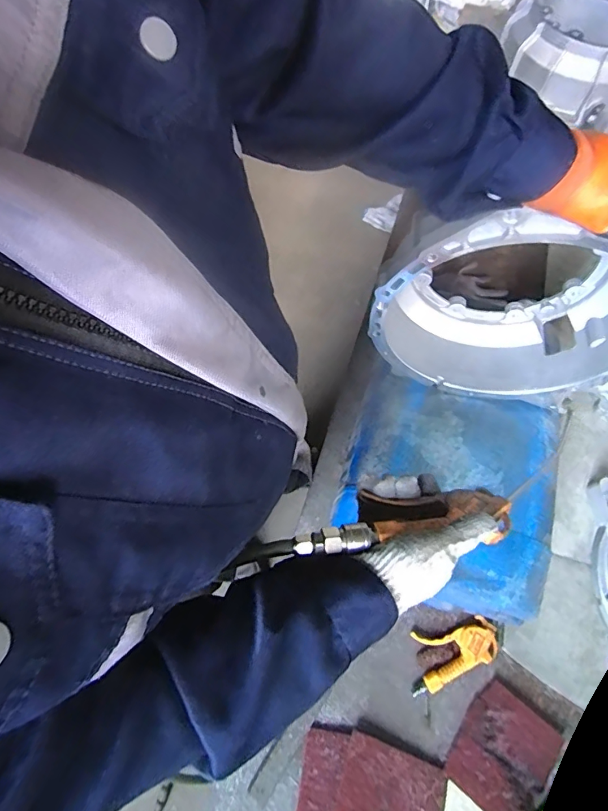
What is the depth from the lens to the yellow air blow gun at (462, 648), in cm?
72.5
